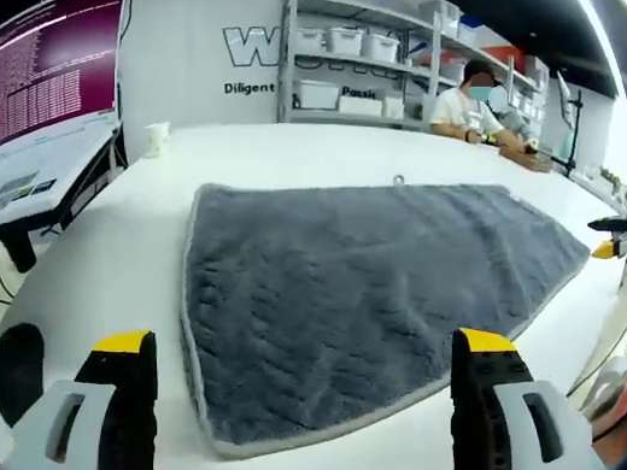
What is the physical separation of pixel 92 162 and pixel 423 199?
0.460 meters

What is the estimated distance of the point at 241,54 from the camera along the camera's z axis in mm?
2068

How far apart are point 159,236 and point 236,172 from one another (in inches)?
9.23

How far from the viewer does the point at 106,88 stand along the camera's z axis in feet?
0.689

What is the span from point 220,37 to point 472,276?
283.7cm

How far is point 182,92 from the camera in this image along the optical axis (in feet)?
6.670

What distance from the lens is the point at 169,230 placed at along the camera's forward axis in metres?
0.288

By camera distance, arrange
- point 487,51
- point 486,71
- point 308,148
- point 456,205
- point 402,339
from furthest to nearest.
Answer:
point 487,51 → point 486,71 → point 308,148 → point 456,205 → point 402,339

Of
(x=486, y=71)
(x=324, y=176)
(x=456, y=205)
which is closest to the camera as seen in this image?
(x=456, y=205)

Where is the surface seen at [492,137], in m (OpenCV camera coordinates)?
(1.211, -0.628, 1.313)

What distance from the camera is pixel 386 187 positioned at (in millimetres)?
439

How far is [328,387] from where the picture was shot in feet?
0.453

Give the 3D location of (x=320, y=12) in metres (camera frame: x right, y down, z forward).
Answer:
(0.100, -2.302, 1.910)

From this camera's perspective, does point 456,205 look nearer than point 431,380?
No

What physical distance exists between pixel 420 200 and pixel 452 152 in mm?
671

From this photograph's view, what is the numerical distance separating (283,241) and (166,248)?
0.447ft

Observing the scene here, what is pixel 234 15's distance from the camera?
178.9 centimetres

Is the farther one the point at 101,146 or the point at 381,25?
the point at 381,25

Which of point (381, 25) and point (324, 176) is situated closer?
point (324, 176)

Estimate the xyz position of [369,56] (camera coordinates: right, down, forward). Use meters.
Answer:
(0.540, -1.644, 1.905)

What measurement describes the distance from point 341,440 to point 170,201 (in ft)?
1.248

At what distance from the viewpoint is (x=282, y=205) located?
1.088 feet

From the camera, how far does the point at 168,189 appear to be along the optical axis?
0.393 m
